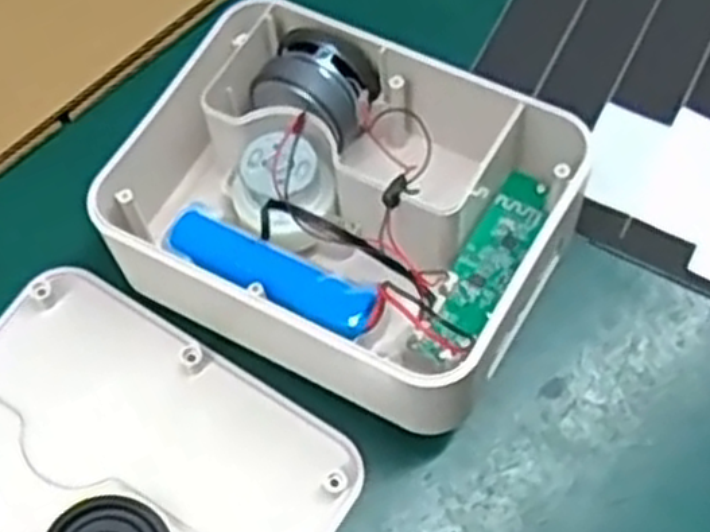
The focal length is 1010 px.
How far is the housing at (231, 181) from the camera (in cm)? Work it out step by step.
Edge pixels: (155, 101), (539, 298)
Actual size ~ 13.4 cm
Size in pixels = sqrt((539 - 155)**2 + (298 - 101)**2) = 432 px
Depth = focal length * actual size / size in pixels = 1010 * 13.4 / 432 = 31.3 cm
